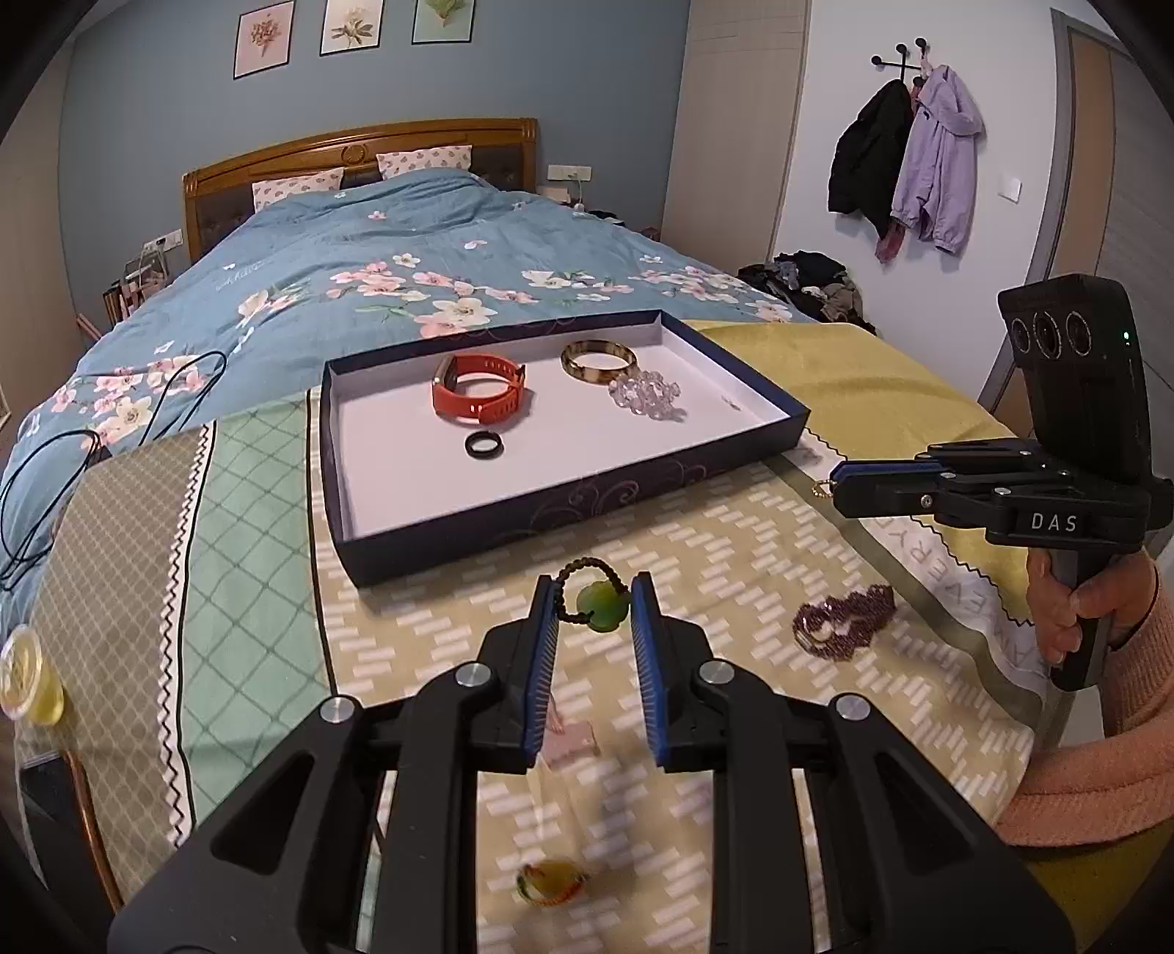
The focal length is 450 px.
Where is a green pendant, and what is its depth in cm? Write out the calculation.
Location: (601, 601)
Endpoints: (589, 627), (613, 586)
Span in the image = sqrt((613 - 589)**2 + (627 - 586)**2) = 48 px
True span ~ 1.4 cm
Distance = focal length * true span / span in the image = 450 * 1.4 / 48 = 13.1 cm
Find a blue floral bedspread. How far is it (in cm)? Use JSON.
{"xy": [425, 253], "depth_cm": 88.8}
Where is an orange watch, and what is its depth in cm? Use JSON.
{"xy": [491, 409], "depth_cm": 27.9}
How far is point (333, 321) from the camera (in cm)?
50.8
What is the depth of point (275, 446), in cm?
25.5
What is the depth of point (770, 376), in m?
0.392
